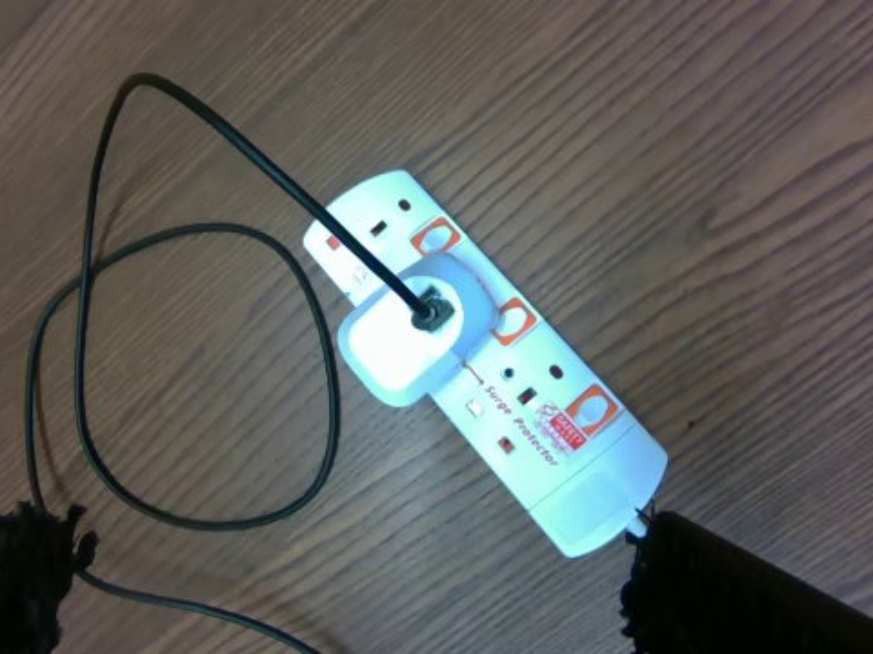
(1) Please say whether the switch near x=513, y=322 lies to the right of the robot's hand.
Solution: Yes.
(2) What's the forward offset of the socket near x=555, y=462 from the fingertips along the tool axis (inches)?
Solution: 5.8 inches ahead.
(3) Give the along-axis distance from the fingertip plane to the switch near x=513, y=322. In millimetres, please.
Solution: 182 millimetres more.
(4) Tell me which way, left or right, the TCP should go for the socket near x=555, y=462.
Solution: My answer: right.
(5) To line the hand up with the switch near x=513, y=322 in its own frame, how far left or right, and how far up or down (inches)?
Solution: In gripper coordinates, pointing the fingers straight at the switch near x=513, y=322 calls for a shift of 2.9 inches to the right and 1.7 inches down.
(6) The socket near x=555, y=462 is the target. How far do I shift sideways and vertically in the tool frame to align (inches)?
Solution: Move the gripper 3.5 inches to the right and 3.8 inches down.
